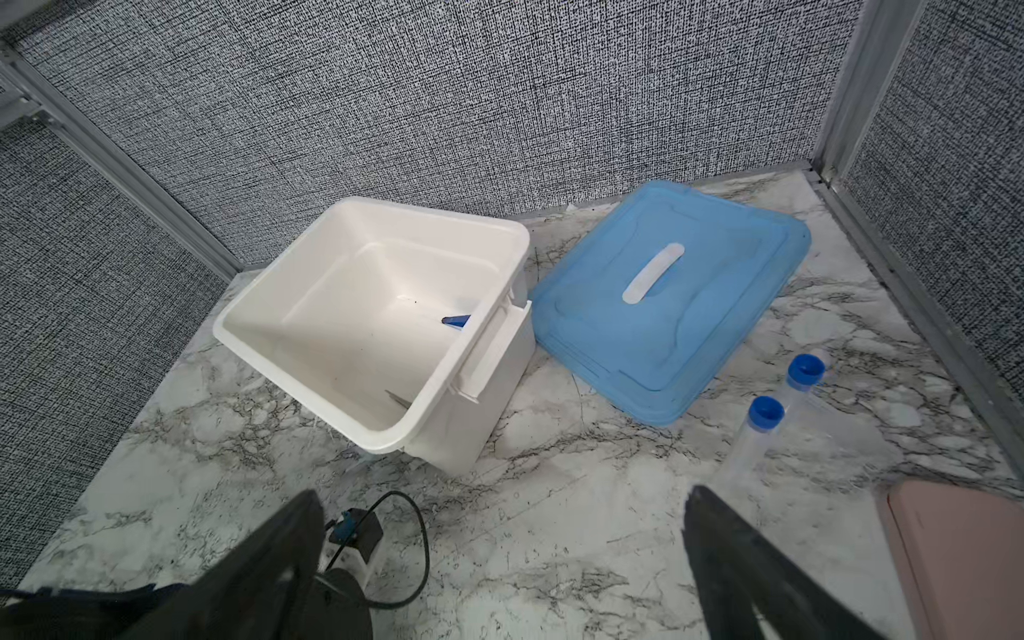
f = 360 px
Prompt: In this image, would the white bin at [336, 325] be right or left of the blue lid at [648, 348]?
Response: Left.

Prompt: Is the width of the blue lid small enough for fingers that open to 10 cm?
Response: No.

